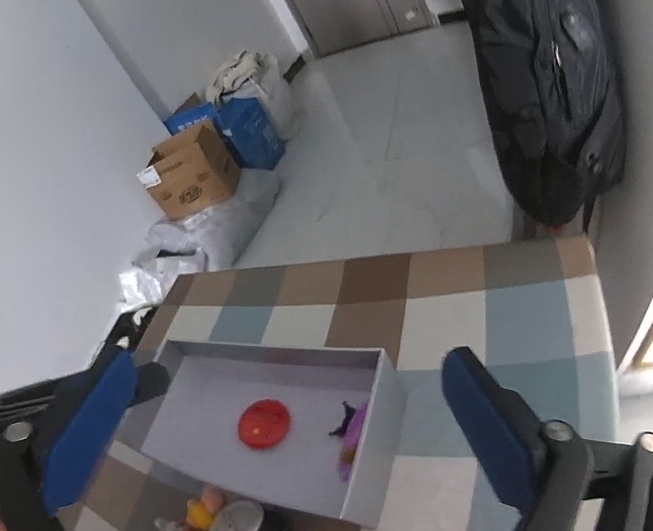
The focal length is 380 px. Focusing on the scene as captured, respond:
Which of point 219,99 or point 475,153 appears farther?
point 219,99

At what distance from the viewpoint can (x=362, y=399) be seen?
0.255 meters

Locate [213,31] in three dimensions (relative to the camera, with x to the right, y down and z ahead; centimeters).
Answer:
(-53.4, -113.6, 154.7)

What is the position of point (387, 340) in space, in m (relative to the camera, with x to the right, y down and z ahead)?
(0.047, 0.057, 0.284)

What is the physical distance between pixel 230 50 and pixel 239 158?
2.668 feet

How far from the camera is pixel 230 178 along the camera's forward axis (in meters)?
1.193

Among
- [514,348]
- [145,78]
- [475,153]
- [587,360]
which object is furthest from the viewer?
[145,78]

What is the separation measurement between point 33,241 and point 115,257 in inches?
11.70

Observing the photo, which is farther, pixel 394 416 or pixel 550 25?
pixel 550 25

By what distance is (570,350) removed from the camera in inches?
8.26

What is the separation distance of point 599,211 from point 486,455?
1.874 ft

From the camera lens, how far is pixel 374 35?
6.954ft

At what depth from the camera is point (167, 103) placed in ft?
4.345

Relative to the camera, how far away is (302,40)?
2.243 metres

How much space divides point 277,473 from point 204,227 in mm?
992

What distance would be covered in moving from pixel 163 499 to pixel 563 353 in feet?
1.032

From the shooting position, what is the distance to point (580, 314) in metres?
0.222

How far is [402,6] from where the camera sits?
75.26 inches

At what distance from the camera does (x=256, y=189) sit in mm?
1228

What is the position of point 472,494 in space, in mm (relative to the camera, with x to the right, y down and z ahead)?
(88, 133, 182)

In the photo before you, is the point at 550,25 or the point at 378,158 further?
the point at 378,158

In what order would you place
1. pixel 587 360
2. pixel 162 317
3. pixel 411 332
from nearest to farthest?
1. pixel 587 360
2. pixel 411 332
3. pixel 162 317

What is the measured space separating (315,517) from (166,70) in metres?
1.592
